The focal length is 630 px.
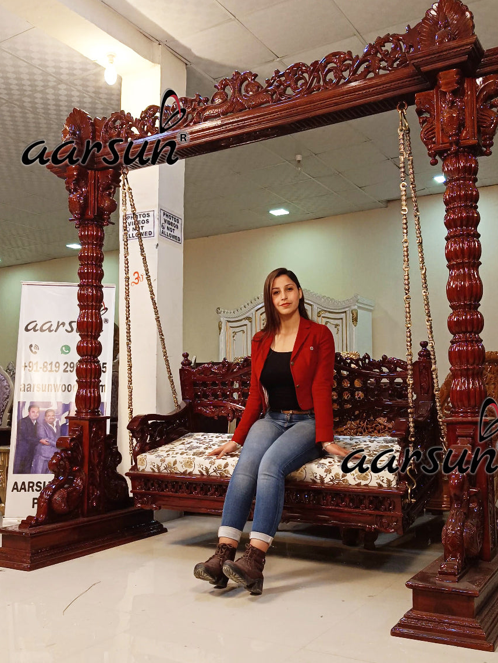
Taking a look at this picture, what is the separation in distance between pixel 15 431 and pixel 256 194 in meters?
4.37

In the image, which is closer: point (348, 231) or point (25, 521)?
point (25, 521)

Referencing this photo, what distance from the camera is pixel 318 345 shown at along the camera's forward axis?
10.6 feet

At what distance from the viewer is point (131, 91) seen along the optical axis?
4.64 meters

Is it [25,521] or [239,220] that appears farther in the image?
[239,220]

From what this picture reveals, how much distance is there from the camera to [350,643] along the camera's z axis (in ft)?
6.97

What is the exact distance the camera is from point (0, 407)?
17.2 feet

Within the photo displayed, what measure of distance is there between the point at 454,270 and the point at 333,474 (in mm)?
1100

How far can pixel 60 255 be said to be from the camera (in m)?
10.7

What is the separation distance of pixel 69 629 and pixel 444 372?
6.00 metres

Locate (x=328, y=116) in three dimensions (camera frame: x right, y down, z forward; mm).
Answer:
(385, -1043, 3054)

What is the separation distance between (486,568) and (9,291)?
10612 mm

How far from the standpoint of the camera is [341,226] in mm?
8499

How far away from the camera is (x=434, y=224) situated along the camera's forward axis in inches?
304

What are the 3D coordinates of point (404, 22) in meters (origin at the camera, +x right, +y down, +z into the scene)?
(1.07, -2.14, 4.36)

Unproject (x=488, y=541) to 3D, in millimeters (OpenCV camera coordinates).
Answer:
(959, 839, 2514)

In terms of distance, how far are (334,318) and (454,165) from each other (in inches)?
195

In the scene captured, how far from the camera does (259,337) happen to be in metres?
3.38

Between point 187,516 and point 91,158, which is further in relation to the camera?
point 187,516

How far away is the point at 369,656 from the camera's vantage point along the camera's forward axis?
2.01 metres

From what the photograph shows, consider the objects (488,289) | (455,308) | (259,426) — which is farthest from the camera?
(488,289)

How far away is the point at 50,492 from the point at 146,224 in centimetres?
192

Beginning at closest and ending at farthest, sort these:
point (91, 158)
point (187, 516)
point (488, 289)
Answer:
point (91, 158) → point (187, 516) → point (488, 289)
